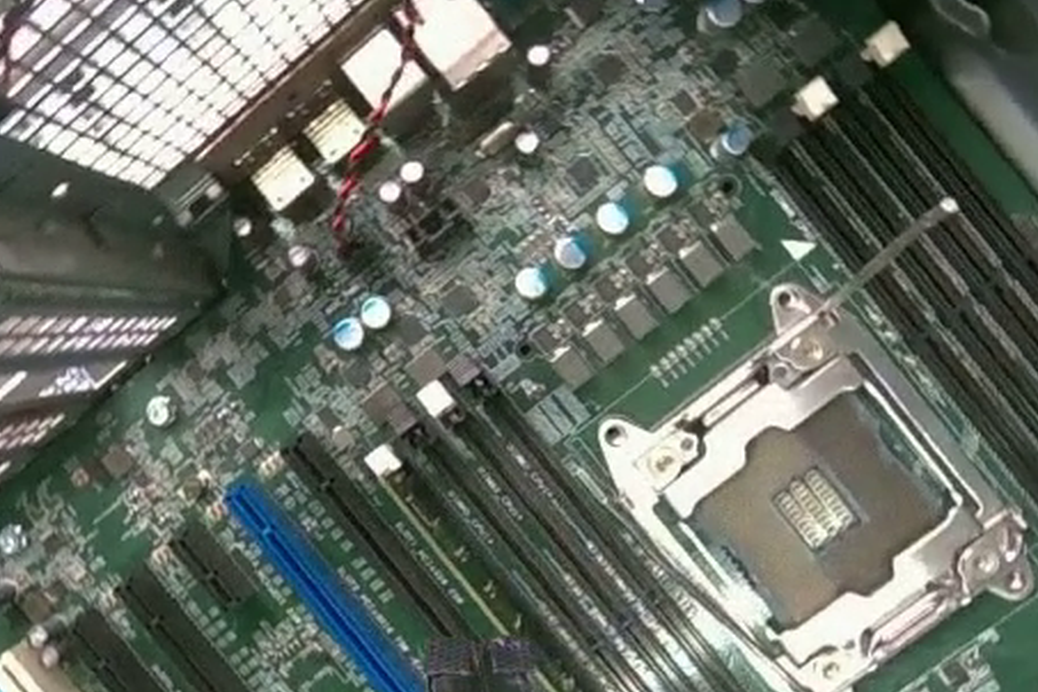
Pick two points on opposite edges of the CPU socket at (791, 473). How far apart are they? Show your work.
Physical span ≈ 8.3 cm
Opposite edges: (721, 381), (920, 639)
Apparent span = √((920 - 721)² + (639 - 381)²) = 326 px
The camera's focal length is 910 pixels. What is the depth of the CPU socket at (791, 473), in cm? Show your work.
Depth = focal length · physical span / apparent span = 910 · 8.3 / 326 = 23.2 cm
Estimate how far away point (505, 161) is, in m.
0.234
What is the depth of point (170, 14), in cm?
15.0
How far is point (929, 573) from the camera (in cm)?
22.6
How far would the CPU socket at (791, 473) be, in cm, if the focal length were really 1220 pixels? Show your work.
Depth = focal length · physical span / apparent span = 1220 · 8.3 / 326 = 31.1 cm
